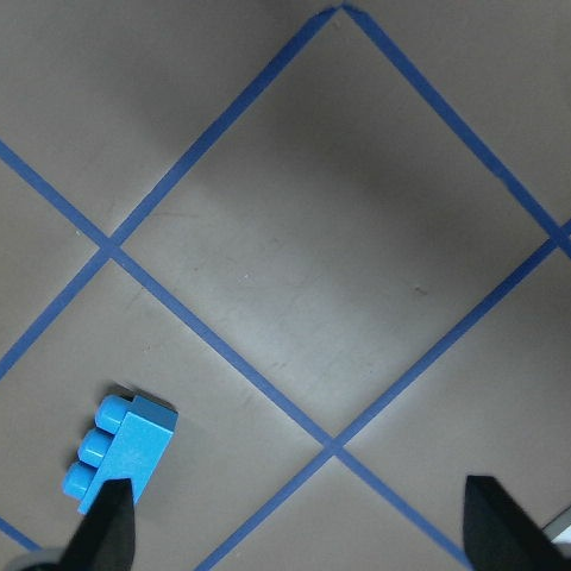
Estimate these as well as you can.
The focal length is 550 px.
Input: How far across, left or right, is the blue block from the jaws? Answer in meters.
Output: left by 0.108 m
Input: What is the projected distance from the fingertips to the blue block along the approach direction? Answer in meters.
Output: 0.235 m
